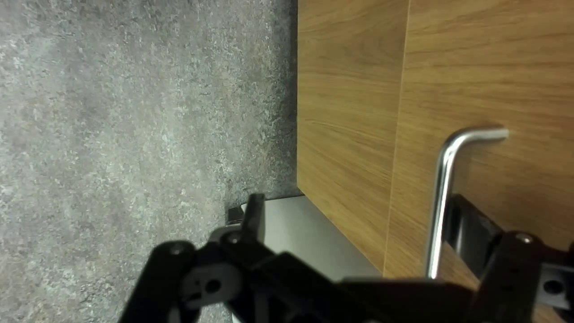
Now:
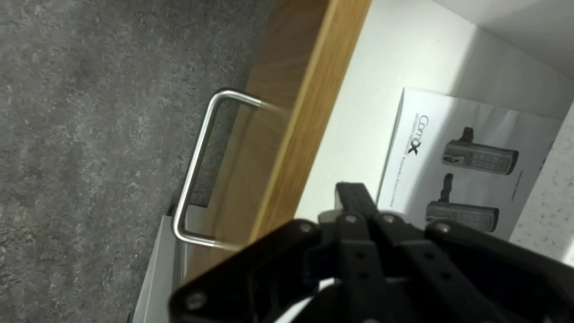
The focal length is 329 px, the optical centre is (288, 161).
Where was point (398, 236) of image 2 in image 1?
on the gripper
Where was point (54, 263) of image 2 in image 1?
hidden
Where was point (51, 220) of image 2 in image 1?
[121, 264]
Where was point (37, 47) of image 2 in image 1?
[34, 102]
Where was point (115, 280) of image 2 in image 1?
hidden
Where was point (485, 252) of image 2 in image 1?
on the gripper
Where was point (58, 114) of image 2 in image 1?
[83, 162]
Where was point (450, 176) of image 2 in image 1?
out of view
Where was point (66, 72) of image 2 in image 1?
[73, 117]
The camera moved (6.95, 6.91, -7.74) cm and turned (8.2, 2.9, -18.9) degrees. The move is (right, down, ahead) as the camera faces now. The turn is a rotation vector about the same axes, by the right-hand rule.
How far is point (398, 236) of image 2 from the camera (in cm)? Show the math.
Same point in image 1: it moves with the camera, so can't triangulate
Estimated depth ≈ 11.5 cm
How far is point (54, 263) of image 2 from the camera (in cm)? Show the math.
Same point in image 1: hidden, so can't triangulate
Estimated depth ≈ 93.9 cm
